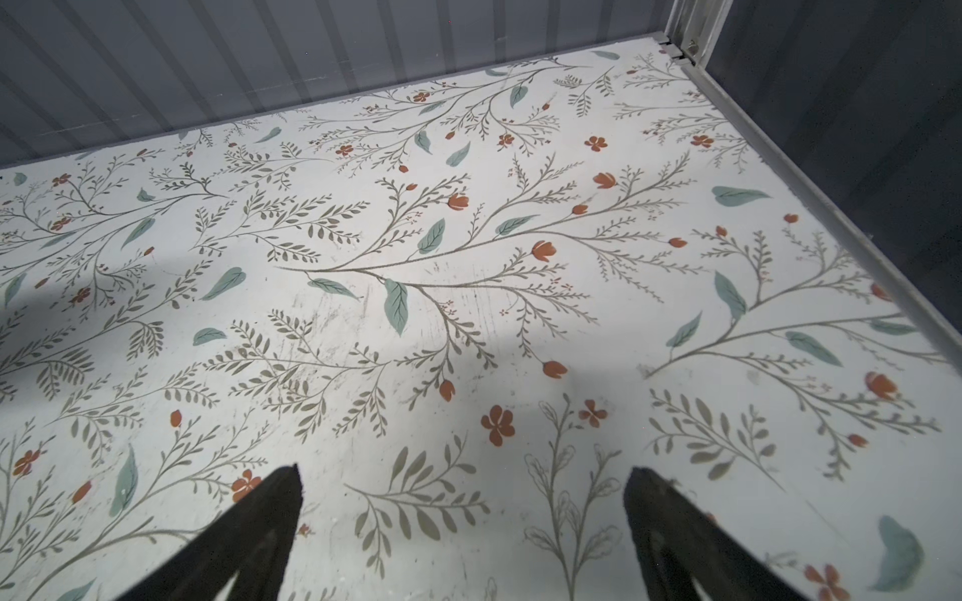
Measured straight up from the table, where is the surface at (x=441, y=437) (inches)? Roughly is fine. 0
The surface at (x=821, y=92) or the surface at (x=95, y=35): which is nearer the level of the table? surface at (x=821, y=92)
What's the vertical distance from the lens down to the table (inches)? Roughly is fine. 7
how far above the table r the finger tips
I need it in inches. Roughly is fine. 3
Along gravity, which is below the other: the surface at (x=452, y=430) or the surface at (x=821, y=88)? surface at (x=452, y=430)
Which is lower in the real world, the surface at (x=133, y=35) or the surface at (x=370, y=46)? surface at (x=370, y=46)
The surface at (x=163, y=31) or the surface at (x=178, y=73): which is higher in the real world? surface at (x=163, y=31)
